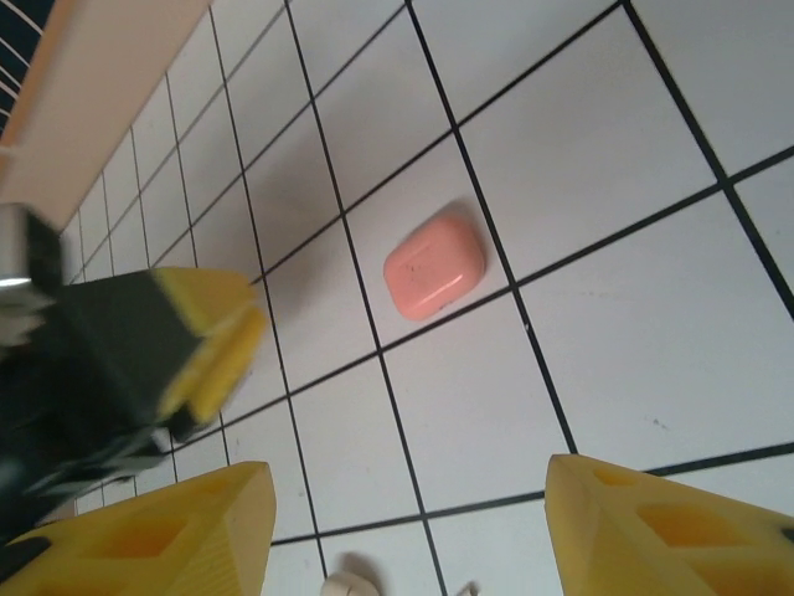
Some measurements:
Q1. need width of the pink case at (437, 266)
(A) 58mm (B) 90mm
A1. A

